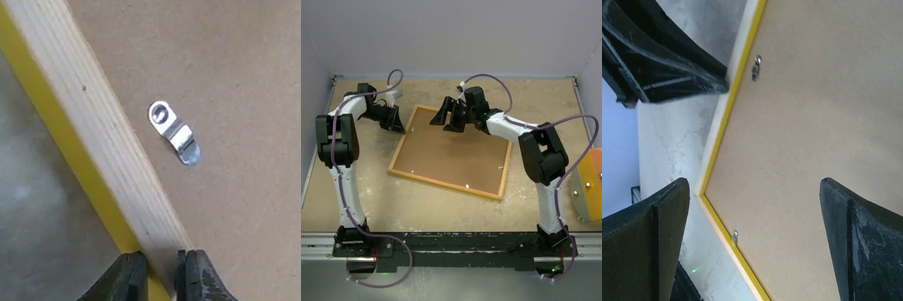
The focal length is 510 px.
Question: In this image, is the wooden rail near (38, 32) over 0.08 meters away from the camera? (yes/no)
Answer: yes

Question: Please determine whether pixel (18, 88) is closer to the camera than pixel (281, 150). (yes/no)
Answer: yes

Question: Determine whether pixel (85, 168) or pixel (208, 61) is closer to the camera.
Answer: pixel (85, 168)

Question: What's the distance from my viewpoint to pixel (66, 272)? Measure in metres. Digits only.
Answer: 0.148

